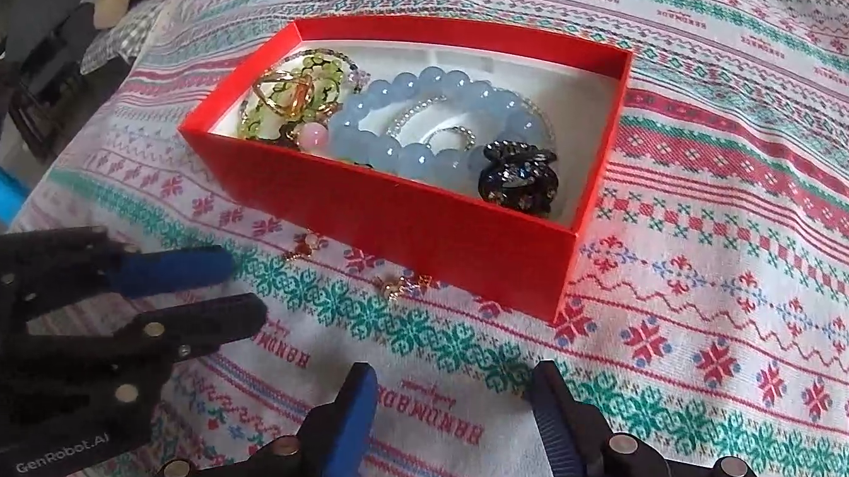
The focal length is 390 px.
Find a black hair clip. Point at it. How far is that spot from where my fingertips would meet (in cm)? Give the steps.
Where the fingertips would meet: pixel (458, 379), depth ≈ 12.9 cm
Black hair clip: pixel (518, 180), depth ≈ 10.7 cm
Forward = object depth - fingertip depth = 10.7 - 12.9 = -2.2 cm
Right of the fingertips ≈ 1.7 cm
Down from the fingertips ≈ -6.3 cm
Distance = sqrt(forward^2 + right^2 + down^2) = sqrt((-2.2)^2 + 1.7^2 + (-6.3)^2) = 6.9 cm
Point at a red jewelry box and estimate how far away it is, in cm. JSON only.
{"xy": [515, 259], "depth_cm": 10.7}
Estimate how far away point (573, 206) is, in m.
0.11
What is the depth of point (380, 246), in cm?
14.4
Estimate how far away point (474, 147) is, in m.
0.13
